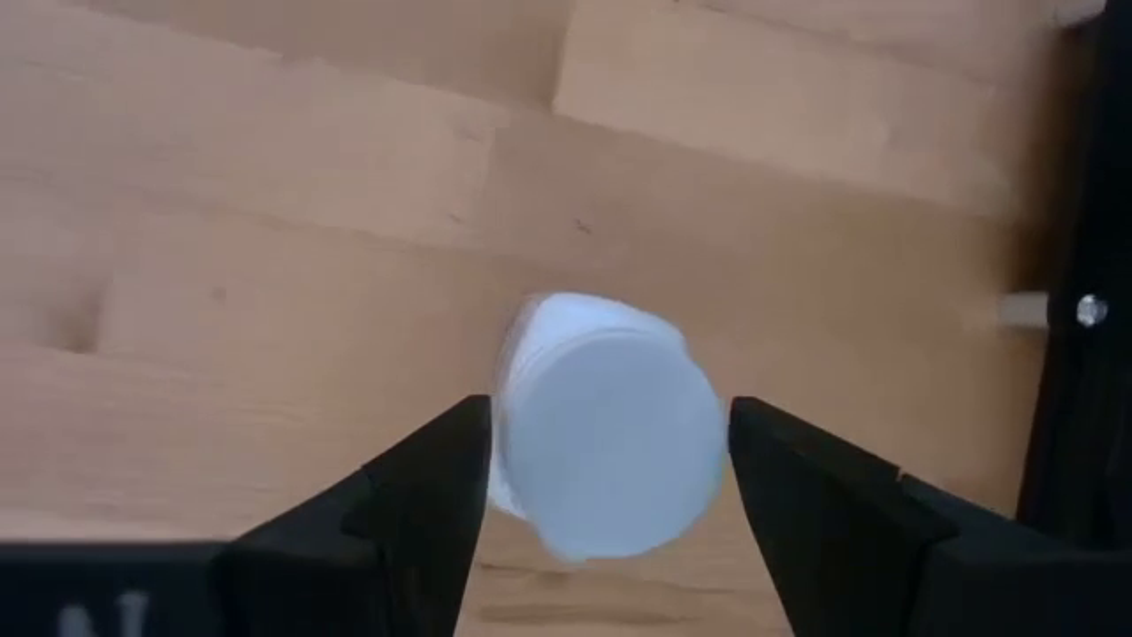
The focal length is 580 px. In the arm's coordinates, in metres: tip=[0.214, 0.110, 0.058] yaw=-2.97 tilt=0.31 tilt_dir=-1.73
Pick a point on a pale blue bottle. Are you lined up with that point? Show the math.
Pale blue bottle: at (609, 425)
Spot straight below the gripper: (618, 416)
Offset right in the image: about -0.004 m
Offset up in the image: about 0.002 m
Image right, in the arm's axes = (cos(yaw), sin(yaw)) = (cos(-2.97), sin(-2.97)) = (-0.985, -0.171)
Image up, in the arm's axes = (-sin(yaw), cos(yaw)) = (0.171, -0.985)
Move = offset right * image right + offset up * image up = -0.004 * (-0.985, -0.171) + 0.002 * (0.171, -0.985) = (0.004, -0.001) m
New position = tip + move = (0.214, 0.110) + (0.004, -0.001) = (0.218, 0.109) m
Length of the move = sqrt(0.004^2 + (-0.001)^2) = 0.004 m
Lined up (within 0.02 m)? 0.004 < 0.02, so yes
